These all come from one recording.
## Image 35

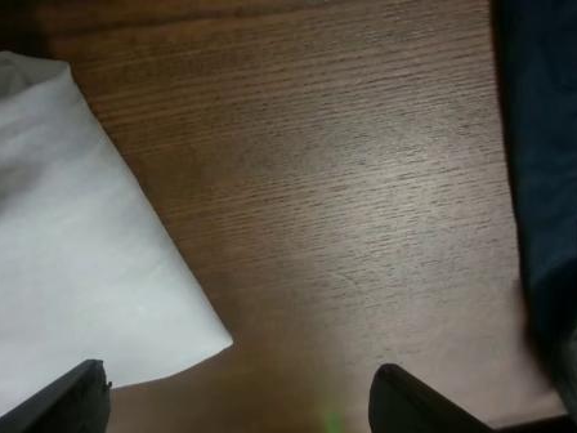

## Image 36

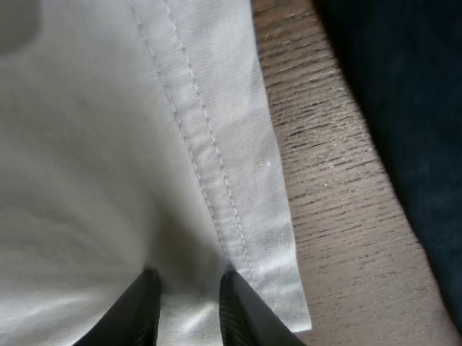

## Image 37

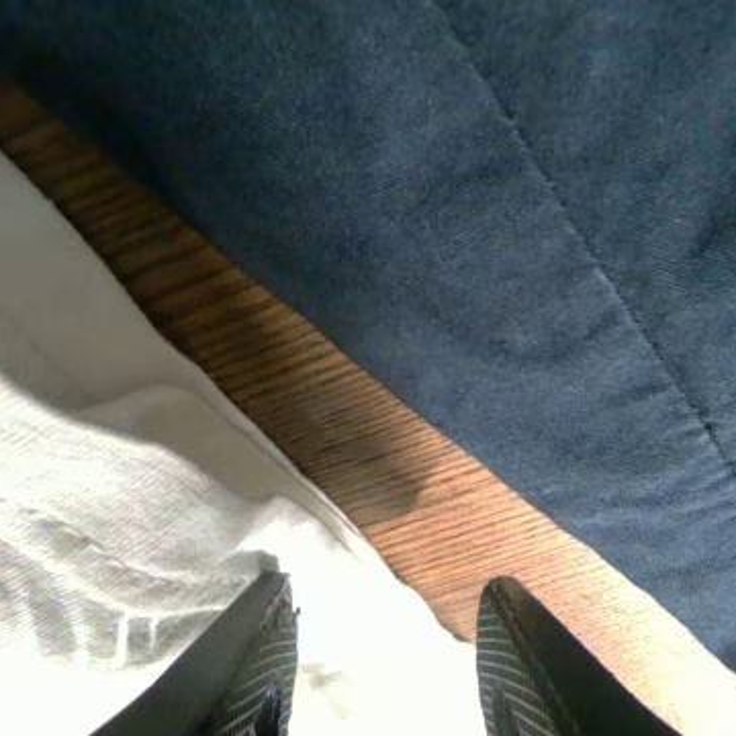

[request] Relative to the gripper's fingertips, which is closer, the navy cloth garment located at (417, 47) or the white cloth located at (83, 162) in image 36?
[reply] The white cloth
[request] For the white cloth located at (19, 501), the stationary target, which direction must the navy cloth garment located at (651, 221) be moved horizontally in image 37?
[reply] Left
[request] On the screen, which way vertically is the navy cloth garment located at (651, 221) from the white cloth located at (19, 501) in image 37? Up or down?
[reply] Up
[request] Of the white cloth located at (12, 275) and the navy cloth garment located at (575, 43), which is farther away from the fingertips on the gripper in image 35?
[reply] The navy cloth garment
